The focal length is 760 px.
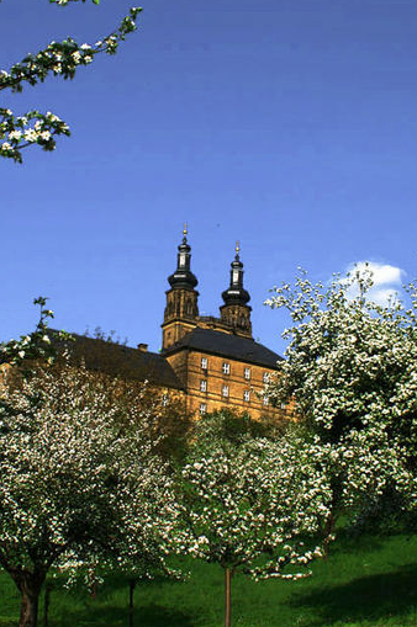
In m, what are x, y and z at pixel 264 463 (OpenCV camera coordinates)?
(2.22, 5.99, 30.66)

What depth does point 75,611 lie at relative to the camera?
38.6 metres

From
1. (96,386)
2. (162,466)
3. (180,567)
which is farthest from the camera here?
(96,386)

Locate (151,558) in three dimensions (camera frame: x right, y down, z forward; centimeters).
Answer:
(-243, 1036, 3237)

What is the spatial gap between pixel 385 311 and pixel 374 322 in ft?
2.88

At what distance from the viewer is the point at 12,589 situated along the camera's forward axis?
4324 cm

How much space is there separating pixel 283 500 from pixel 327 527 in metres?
20.3

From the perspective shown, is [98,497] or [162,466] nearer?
[98,497]

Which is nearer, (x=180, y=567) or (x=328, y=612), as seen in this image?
(x=328, y=612)

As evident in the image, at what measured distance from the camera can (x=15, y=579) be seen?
105 feet

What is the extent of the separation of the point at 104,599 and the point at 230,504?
19.4 m

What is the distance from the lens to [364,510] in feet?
107

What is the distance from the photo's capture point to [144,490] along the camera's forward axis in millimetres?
35785

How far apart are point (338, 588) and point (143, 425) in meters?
27.5

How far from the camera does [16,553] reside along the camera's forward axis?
3079 cm

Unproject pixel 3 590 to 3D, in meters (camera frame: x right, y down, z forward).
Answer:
(-11.56, 15.61, 42.81)

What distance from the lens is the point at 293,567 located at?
46.2m

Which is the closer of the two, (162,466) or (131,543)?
(131,543)

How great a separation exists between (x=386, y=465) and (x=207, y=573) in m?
20.6

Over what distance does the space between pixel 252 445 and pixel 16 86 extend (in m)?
53.0

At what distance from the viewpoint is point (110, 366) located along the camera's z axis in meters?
77.9

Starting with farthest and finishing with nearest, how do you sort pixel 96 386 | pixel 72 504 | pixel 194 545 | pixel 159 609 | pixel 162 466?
1. pixel 96 386
2. pixel 162 466
3. pixel 159 609
4. pixel 72 504
5. pixel 194 545

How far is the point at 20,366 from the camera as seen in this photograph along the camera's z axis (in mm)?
10377
